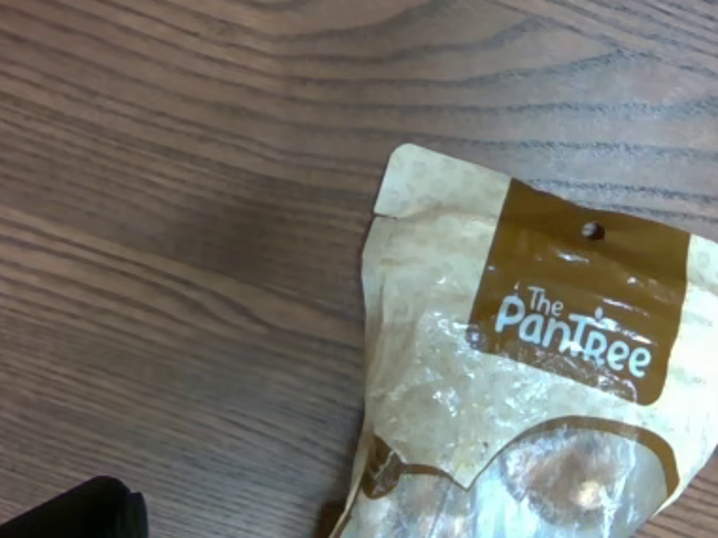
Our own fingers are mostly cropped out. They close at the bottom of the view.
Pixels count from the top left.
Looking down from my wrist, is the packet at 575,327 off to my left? No
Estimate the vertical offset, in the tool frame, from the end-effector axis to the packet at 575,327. Down by 3 centimetres
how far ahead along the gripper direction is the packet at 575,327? About 11 centimetres
